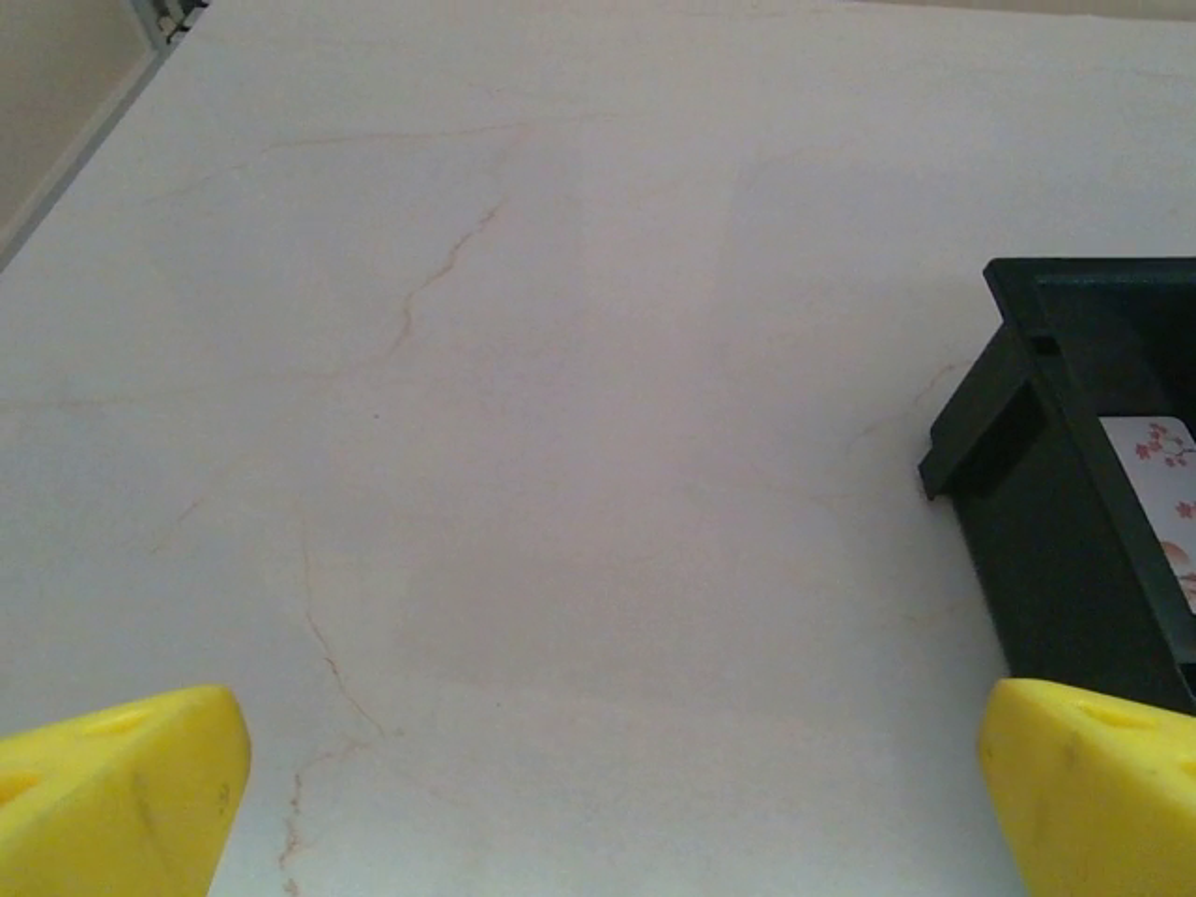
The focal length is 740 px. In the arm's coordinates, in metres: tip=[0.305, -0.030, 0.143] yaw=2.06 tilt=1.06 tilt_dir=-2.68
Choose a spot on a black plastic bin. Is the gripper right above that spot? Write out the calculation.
Black plastic bin: pixel (1094, 344)
Where the gripper would land: (591, 846)
Offset right in the picture ≈ 0.160 m
Offset up in the picture ≈ 0.135 m
Picture right, in the arm's axes = (cos(yaw), sin(yaw)) = (cos(2.06), sin(2.06)) = (-0.470, 0.883)
Picture up, in the arm's axes = (-sin(yaw), cos(yaw)) = (-0.883, -0.470)
Move = offset right × picture right + offset up × picture up = 0.160 × (-0.470, 0.883) + 0.135 × (-0.883, -0.470) = (-0.194, 0.078) m
Goal = tip + move = (0.305, -0.030) + (-0.194, 0.078) = (0.111, 0.048) m
Length of the move = √((-0.194)² + 0.078²) = 0.209 m
Lined up (within 0.02 m)? 0.209 ≥ 0.02, so no
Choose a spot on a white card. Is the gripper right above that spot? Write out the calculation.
White card: pixel (1155, 447)
Where the gripper would land: (591, 846)
Offset right in the picture ≈ 0.202 m
Offset up in the picture ≈ 0.124 m
Picture right, in the arm's axes = (cos(yaw), sin(yaw)) = (cos(2.06), sin(2.06)) = (-0.470, 0.883)
Picture up, in the arm's axes = (-sin(yaw), cos(yaw)) = (-0.883, -0.470)
Move = offset right × picture right + offset up × picture up = 0.202 × (-0.470, 0.883) + 0.124 × (-0.883, -0.470) = (-0.204, 0.120) m
Goal = tip + move = (0.305, -0.030) + (-0.204, 0.120) = (0.101, 0.090) m
Length of the move = √((-0.204)² + 0.120²) = 0.237 m
Lined up (within 0.02 m)? 0.237 ≥ 0.02, so no
